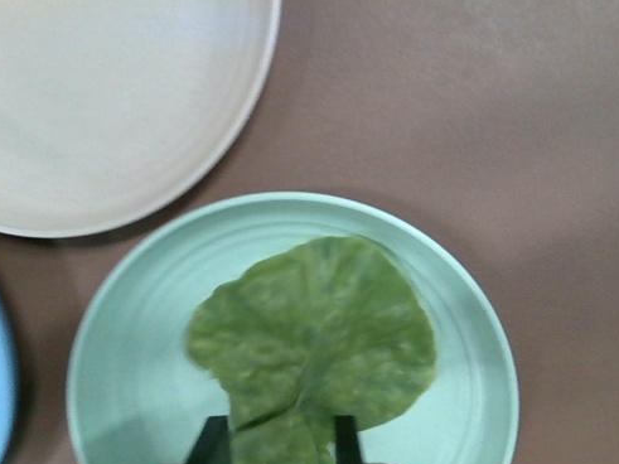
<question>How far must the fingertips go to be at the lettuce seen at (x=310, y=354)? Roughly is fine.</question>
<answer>5 cm</answer>
